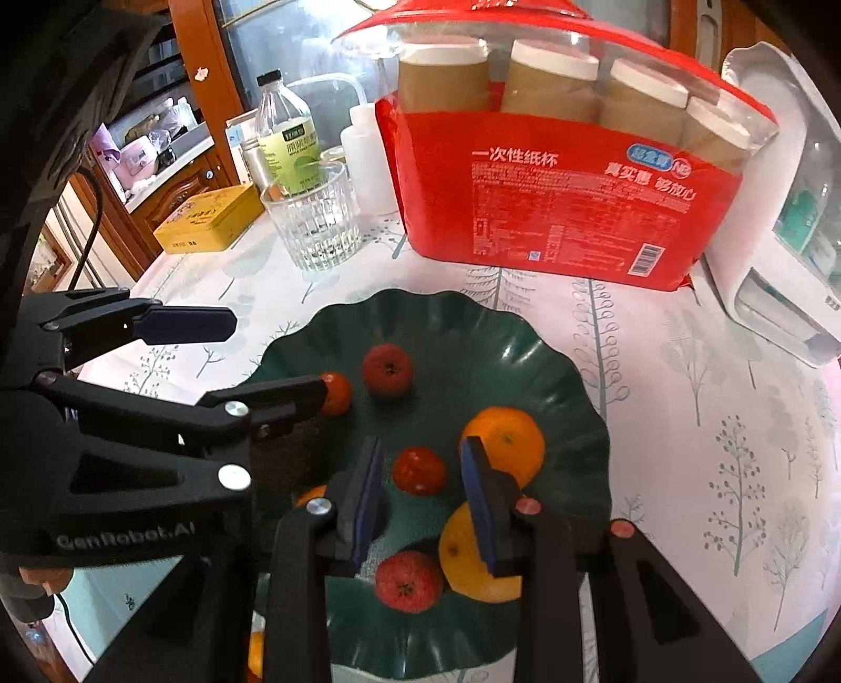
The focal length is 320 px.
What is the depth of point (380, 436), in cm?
19.1
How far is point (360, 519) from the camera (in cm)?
7.8
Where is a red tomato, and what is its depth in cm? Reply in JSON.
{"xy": [419, 473], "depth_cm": 15.4}
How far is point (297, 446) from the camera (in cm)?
14.9
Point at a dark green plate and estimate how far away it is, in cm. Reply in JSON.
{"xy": [474, 356], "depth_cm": 20.9}
